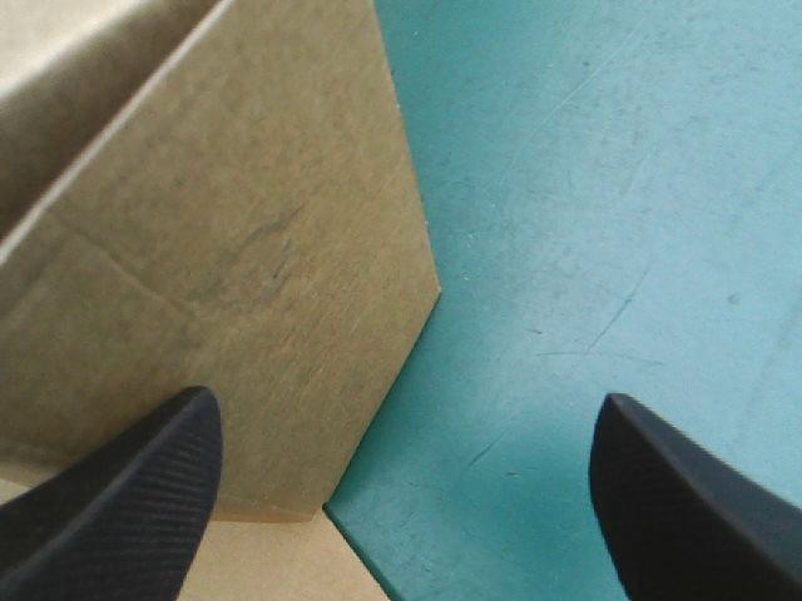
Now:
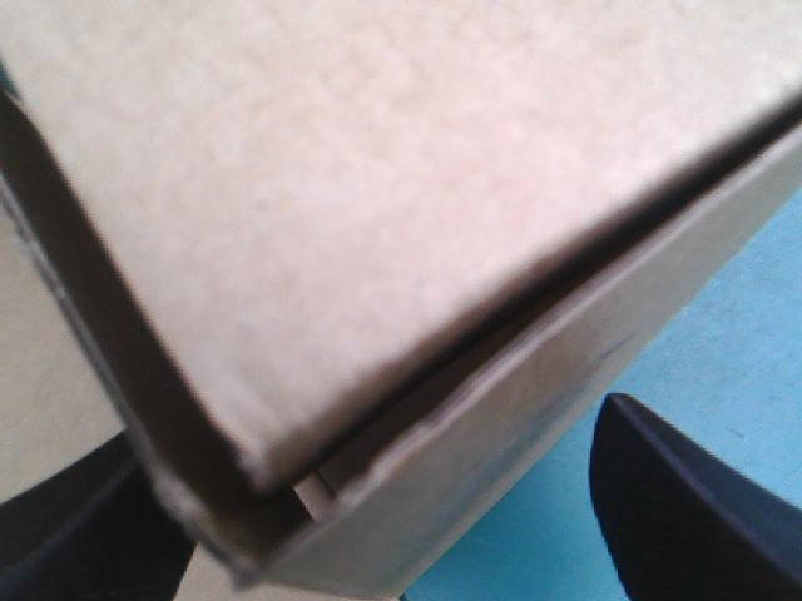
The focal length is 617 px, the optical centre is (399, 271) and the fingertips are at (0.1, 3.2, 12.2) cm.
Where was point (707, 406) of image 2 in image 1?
[510, 316]
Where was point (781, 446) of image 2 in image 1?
[574, 331]
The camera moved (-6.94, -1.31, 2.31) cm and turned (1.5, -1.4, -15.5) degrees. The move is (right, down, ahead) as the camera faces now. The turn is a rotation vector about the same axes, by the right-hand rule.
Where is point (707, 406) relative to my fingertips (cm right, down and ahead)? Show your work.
In image 1: (510, 316)
Lens distortion: small
Corrected for the turn = (510, 316) rotated by (-1.5, 1.4, 15.5) degrees = (507, 363)
Parallax in x = 507 − 707 = -200 px
Pixels from centre = 507 − 399 = 108 px
Depth = (focal length × move right − pixels from centre × move ahead) / parallax = (617 × (-6.94) − 108 × 2.31) / (-200) = (-4281.98 − 249.48) / (-200) = -4531.46 / (-200) = 22.7 cm
Right of the camera ≈ 11.1 cm
Down from the camera ≈ 4.9 cm
From the fingertips = (right, down, depth) − fingertips = (11.1, 4.9, 22.7) − (0.1, 3.2, 12.2) = (11.0, 1.7, 10.5) cm
Is that point where the fingertips would close? no
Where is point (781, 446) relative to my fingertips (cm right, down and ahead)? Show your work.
In image 1: (574, 331)
Lens distortion: small
Corrected for the turn = (574, 331) rotated by (-1.5, 1.4, 15.5) degrees = (566, 395)
Parallax in x = 566 − 781 = -215 px
Pixels from centre = 566 − 399 = 167 px
Depth = (focal length × move right − pixels from centre × move ahead) / parallax = (617 × (-6.94) − 167 × 2.31) / (-215) = (-4281.98 − 385.77) / (-215) = -4667.75 / (-215) = 21.7 cm
Right of the camera = (x − centre x) × depth / focal length = (781 − 399) × 21.7 / 617 = 13.4 cm
Down from the camera = (y − centre y) × depth / focal length = (446 − 271) × 21.7 / 617 = 6.2 cm
From the fingertips = (right, down, depth) − fingertips = (13.4, 6.2, 21.7) − (0.1, 3.2, 12.2) = (13.3, 3.0, 9.5) cm
Is that point where the fingertips would close? no
